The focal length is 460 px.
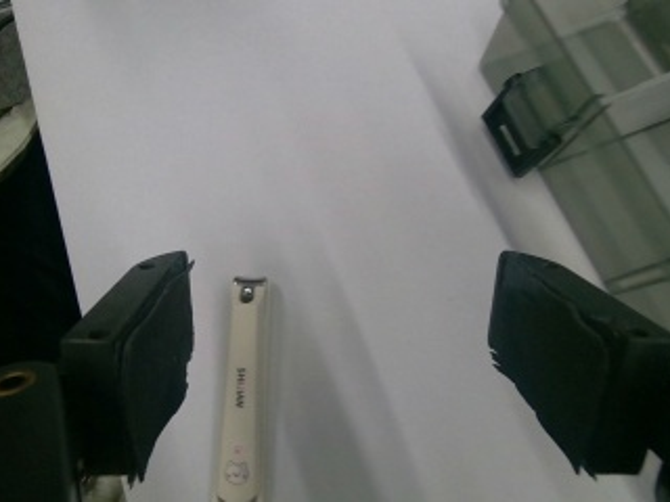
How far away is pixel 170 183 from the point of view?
16.5 centimetres

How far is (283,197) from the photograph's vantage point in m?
0.165

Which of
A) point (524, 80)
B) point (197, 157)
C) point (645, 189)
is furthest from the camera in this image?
point (197, 157)

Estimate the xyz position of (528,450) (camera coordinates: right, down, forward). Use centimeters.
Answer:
(6.0, 6.2, 14.5)

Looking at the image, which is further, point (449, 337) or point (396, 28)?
point (396, 28)

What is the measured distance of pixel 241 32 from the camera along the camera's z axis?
183mm

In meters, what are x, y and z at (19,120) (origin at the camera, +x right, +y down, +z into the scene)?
(-0.195, -0.081, 0.266)

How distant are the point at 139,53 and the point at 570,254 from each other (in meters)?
0.181

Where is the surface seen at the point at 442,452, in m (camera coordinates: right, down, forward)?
(0.033, 0.063, 0.144)

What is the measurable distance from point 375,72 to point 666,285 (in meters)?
0.120

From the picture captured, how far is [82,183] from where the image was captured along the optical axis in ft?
0.537

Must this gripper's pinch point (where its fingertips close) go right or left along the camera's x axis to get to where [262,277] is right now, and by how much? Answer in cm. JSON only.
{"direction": "left", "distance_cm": 2.5}

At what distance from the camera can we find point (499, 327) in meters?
0.095

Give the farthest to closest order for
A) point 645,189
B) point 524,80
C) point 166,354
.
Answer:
point 524,80 → point 645,189 → point 166,354

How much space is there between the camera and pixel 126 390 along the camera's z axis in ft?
0.215

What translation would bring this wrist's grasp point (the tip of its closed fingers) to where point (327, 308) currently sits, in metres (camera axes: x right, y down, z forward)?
(-0.003, 0.013, 0.042)

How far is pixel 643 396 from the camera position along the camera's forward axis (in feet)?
0.216

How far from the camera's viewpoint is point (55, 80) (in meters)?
0.175

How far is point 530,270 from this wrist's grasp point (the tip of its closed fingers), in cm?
4.4

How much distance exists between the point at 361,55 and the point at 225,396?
138mm

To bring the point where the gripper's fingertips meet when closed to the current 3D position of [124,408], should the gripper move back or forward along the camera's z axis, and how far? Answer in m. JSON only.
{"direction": "back", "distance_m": 0.048}

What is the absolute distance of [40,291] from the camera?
0.233 metres

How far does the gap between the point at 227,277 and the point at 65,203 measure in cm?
6.8

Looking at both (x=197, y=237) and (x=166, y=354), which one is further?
(x=197, y=237)

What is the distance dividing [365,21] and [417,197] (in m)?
0.079

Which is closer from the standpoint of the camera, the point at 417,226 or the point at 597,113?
the point at 597,113

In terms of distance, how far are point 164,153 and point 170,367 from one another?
0.107 m
